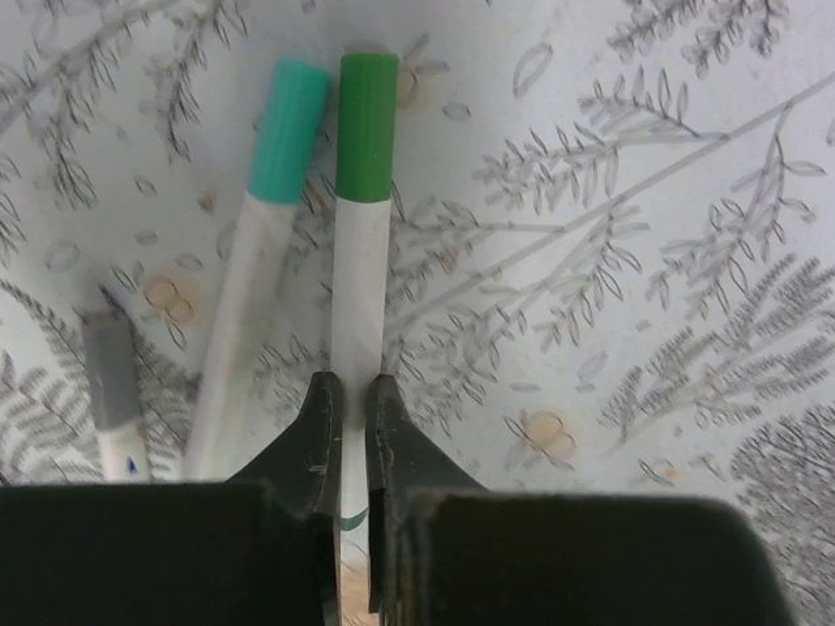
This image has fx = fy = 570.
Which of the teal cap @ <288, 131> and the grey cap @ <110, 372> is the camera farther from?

It would be the grey cap.

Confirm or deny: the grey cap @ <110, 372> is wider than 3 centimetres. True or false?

false

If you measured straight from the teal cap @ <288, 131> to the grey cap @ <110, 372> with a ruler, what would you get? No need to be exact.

8 centimetres or so.

